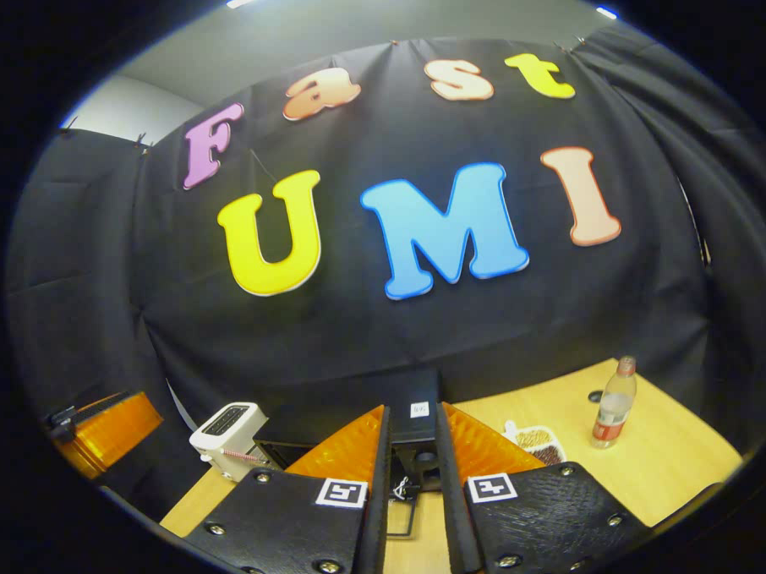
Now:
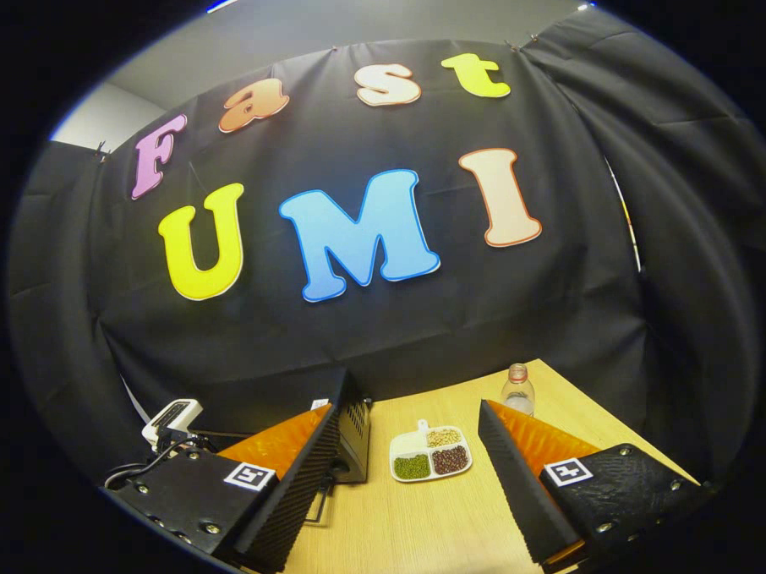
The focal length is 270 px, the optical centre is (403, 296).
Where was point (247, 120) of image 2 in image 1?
[316, 108]
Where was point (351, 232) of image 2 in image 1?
[439, 225]
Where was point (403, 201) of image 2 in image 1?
[492, 195]
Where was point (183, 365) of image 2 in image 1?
[241, 366]
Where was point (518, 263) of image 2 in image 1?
[599, 261]
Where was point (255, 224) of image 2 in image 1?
[331, 215]
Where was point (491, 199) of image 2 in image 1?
[574, 196]
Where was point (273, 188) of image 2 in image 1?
[350, 177]
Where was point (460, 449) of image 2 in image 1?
[552, 449]
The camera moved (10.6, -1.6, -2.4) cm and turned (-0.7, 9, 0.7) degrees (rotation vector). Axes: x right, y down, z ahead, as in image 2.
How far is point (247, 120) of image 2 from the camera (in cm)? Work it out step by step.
Match in image 1: (316, 108)
Lens distortion: too large to triangulate
Depth ≈ 48.6 cm
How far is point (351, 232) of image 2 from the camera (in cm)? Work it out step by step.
Match in image 1: (439, 225)
Lens distortion: too large to triangulate
Depth ≈ 57.8 cm
